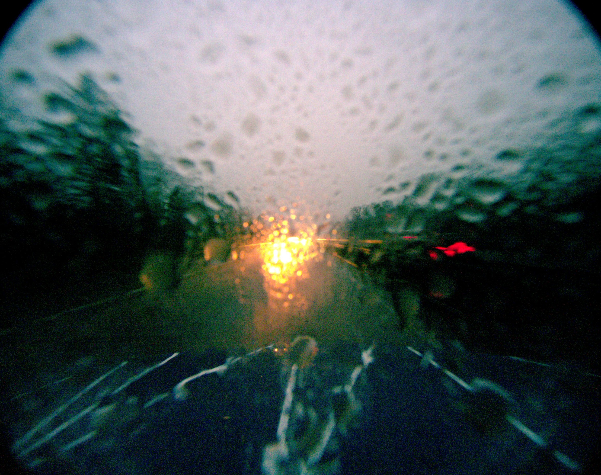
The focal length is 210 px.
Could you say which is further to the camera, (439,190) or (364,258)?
(439,190)

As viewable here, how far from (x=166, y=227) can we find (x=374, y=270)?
143 ft

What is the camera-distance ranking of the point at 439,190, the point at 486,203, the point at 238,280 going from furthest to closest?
the point at 439,190 > the point at 486,203 > the point at 238,280

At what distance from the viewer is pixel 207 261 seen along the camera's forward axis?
679 inches

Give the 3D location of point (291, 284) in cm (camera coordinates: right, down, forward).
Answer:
(-36, 152, 715)

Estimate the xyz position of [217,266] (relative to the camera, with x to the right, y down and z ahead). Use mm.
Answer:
(-5519, 1747, 13890)

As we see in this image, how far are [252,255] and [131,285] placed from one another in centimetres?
1397

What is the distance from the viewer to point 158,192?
4009 centimetres

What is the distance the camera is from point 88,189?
87.6ft

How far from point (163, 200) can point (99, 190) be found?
27.1ft

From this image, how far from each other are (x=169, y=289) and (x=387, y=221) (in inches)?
2980

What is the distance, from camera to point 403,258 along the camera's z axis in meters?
7.69

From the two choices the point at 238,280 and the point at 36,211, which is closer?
the point at 238,280

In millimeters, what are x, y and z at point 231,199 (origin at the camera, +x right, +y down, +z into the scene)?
(-22100, -12804, 66446)

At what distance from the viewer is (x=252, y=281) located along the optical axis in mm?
8164

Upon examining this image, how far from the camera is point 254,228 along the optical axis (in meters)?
74.2

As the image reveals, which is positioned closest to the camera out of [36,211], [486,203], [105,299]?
[105,299]

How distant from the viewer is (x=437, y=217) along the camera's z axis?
197ft

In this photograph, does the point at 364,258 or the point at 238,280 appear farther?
the point at 364,258

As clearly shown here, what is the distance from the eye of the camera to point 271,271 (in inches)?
441

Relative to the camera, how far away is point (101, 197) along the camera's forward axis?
26.2 metres

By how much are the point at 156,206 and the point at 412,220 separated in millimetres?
78403

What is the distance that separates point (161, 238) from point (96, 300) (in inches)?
1600
